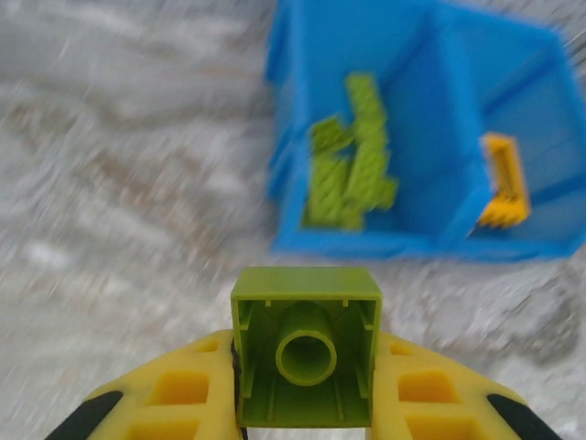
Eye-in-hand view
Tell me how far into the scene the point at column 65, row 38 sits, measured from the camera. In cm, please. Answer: 33.8
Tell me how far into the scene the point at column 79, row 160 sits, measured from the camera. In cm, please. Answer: 30.7
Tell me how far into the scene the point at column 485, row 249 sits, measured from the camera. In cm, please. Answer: 33.2
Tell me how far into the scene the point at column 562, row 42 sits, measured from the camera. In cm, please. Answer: 37.4
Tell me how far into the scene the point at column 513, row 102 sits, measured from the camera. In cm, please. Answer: 42.1
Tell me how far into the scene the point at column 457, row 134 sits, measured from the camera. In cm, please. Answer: 29.5
